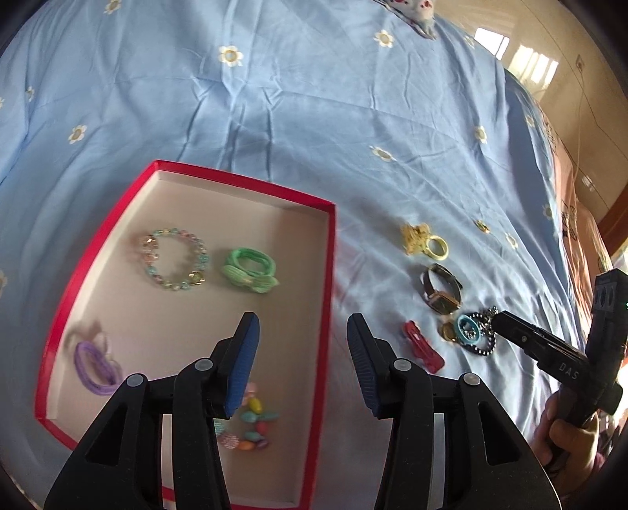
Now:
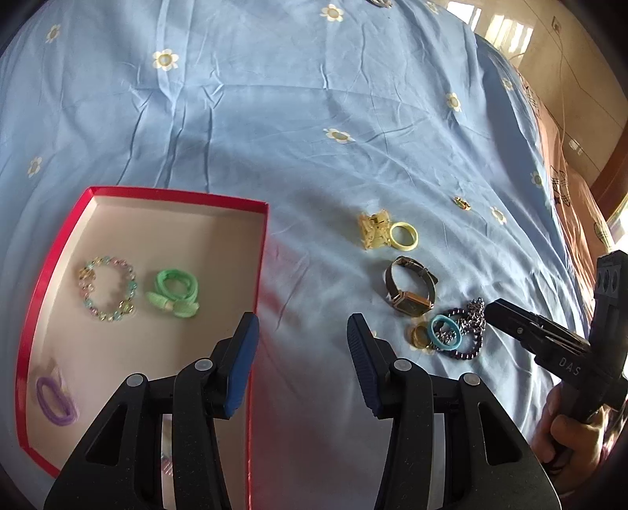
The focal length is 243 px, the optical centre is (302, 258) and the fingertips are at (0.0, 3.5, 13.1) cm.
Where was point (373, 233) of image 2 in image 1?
[415, 241]
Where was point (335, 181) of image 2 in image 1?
[384, 194]
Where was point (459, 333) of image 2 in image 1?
[478, 332]
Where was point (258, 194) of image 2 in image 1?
[318, 195]
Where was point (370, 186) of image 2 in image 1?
[412, 202]
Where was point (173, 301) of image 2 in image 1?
[252, 276]
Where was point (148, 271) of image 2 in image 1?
[219, 248]
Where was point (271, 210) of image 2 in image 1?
[337, 210]
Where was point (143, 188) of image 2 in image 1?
[218, 171]
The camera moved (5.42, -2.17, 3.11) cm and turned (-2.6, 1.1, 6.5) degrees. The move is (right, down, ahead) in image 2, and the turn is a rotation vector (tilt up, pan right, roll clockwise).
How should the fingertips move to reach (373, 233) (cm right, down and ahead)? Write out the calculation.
Match in image 1: (415, 241)
Lens distortion: too large to triangulate
Depth ≈ 23.6 cm
Right of the camera = (x - centre x) * depth / focal length = (373 - 302) * 23.6 / 243 = 6.9 cm
Down from the camera = (y - centre y) * depth / focal length = (233 - 258) * 23.6 / 243 = -2.4 cm
Offset = (right, down, depth) - fingertips = (6.9, -2.4, 23.6) - (0.0, 3.5, 13.1) = (6.9, -5.9, 10.5) cm
Between the fingers? no
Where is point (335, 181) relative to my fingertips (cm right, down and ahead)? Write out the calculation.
Match in image 1: (384, 194)
Lens distortion: too large to triangulate
Depth ≈ 27.0 cm
Right of the camera ≈ 3.8 cm
Down from the camera ≈ -8.8 cm
Offset = (right, down, depth) - fingertips = (3.8, -8.8, 27.0) - (0.0, 3.5, 13.1) = (3.8, -12.3, 13.9) cm
Between the fingers? no
